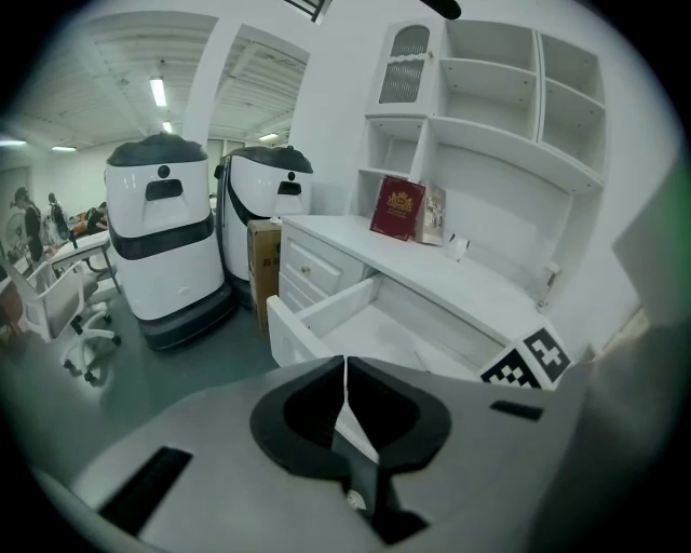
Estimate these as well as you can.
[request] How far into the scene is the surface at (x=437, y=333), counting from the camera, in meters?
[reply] Estimated at 0.364 m.
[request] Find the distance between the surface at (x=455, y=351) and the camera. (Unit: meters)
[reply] That's 0.337 m.
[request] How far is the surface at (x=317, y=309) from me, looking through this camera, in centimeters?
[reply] Estimated at 26.5 cm.
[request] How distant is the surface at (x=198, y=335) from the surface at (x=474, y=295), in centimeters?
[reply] 133.3 cm or so.
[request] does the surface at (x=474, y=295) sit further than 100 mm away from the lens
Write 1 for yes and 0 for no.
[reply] 1
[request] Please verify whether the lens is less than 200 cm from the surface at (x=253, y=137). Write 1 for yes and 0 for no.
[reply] 0
